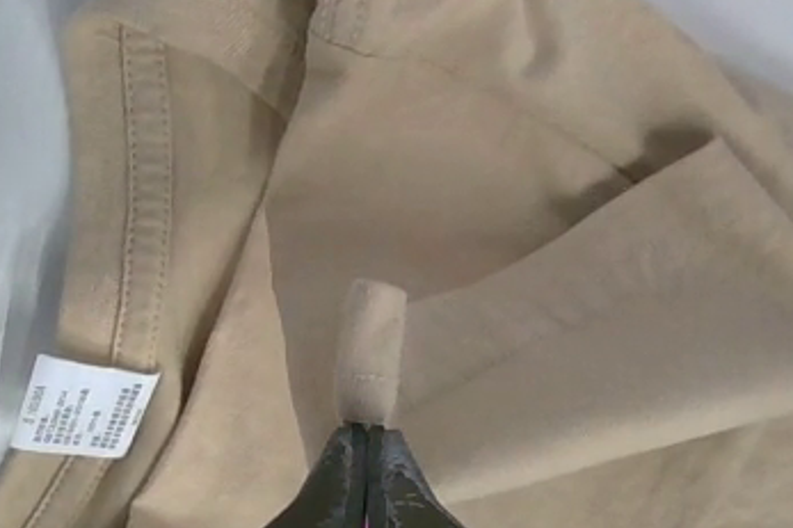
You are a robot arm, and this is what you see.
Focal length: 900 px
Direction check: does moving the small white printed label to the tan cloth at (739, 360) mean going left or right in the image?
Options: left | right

right

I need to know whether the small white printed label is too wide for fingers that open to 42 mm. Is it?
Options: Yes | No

No

